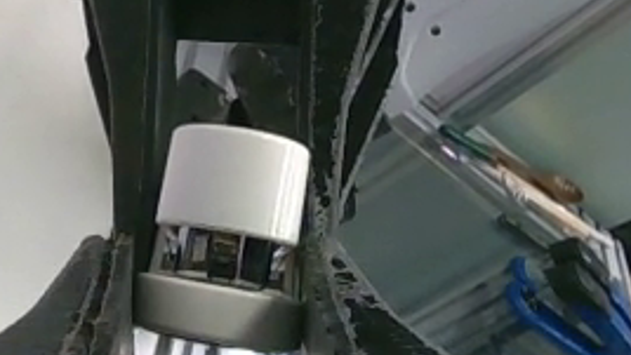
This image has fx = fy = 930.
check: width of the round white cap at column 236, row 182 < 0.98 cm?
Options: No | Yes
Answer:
No
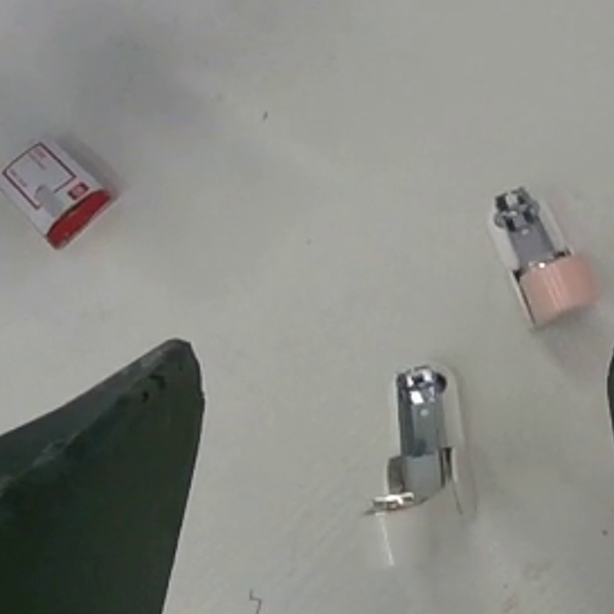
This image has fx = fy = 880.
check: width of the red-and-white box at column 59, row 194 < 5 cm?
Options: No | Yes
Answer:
Yes
